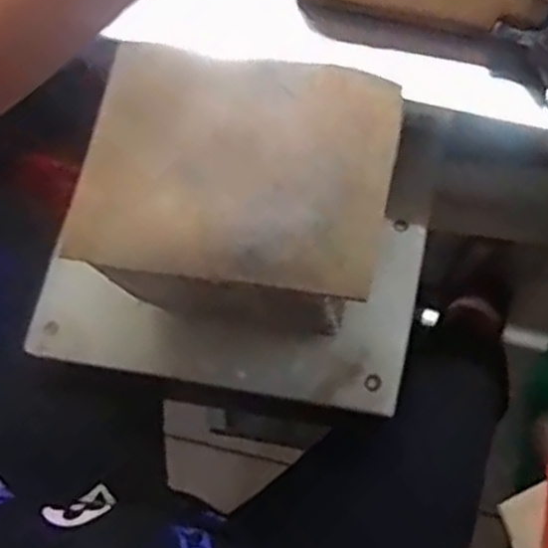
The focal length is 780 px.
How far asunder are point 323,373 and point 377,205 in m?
0.17

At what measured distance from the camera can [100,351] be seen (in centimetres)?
64.4

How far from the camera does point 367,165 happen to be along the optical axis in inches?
18.77

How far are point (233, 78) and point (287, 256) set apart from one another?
0.12 meters

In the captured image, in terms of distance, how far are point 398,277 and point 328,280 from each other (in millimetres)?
144

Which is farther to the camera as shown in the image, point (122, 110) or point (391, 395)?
point (391, 395)

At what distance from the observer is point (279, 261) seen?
47.7 cm

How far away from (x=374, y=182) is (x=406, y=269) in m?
0.15

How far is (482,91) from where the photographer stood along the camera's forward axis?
53.2cm

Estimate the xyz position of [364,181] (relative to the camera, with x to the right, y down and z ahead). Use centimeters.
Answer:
(5.5, -5.7, 47.5)

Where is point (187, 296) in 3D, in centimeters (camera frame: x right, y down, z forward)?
(-5.9, 1.4, 58.6)

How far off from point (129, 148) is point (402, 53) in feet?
0.66

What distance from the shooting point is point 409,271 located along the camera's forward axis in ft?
2.00

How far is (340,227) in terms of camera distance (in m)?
0.47

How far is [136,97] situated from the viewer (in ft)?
1.63

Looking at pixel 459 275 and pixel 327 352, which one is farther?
pixel 459 275

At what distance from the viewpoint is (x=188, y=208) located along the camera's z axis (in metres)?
0.48

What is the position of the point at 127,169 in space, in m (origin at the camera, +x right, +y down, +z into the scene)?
(-0.086, -0.065, 0.493)

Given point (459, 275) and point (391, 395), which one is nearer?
point (391, 395)

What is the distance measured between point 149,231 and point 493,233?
692mm

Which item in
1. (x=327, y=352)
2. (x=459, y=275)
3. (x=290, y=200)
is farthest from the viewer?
(x=459, y=275)

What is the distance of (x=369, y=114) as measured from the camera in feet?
1.59

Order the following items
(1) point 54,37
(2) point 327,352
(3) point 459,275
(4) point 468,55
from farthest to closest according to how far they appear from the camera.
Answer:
1. (3) point 459,275
2. (2) point 327,352
3. (4) point 468,55
4. (1) point 54,37
